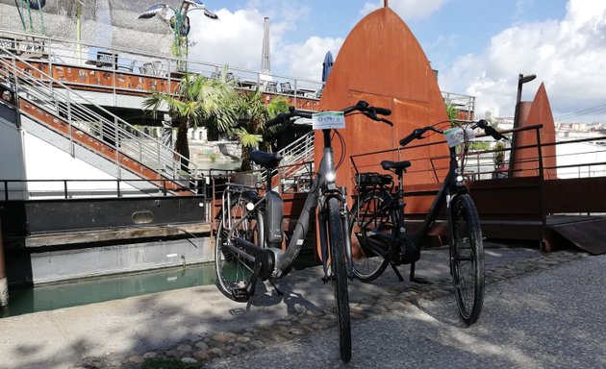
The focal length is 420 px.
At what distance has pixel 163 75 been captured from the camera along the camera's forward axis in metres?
17.0

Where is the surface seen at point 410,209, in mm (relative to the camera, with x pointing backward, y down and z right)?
(-7332, 430, 1882)

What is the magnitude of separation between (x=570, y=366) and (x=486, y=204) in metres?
4.38

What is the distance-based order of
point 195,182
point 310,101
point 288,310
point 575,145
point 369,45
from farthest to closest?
point 575,145 > point 310,101 > point 195,182 > point 369,45 > point 288,310

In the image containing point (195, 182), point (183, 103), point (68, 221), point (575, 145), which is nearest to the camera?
point (68, 221)

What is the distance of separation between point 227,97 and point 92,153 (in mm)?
5391

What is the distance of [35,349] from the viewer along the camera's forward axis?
293 centimetres

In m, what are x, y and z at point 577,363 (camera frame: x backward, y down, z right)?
(-2.60, 1.12, 1.71)

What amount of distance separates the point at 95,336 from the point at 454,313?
2892 mm

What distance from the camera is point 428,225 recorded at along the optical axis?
396 cm

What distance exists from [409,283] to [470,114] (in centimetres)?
2329

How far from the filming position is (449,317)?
349cm

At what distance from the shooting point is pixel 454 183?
3.54 metres

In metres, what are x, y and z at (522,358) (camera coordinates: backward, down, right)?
(-2.69, 1.12, 1.41)

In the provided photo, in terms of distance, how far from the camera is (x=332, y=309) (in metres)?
3.75

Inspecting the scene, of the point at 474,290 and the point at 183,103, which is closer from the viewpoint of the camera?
the point at 474,290

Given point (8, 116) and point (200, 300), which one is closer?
point (200, 300)

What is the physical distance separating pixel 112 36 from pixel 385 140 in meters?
32.0

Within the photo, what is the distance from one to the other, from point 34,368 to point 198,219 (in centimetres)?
926

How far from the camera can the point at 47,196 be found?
11.0m

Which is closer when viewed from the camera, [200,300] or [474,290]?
[474,290]

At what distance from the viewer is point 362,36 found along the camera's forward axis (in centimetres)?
766

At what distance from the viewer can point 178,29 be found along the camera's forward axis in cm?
2662
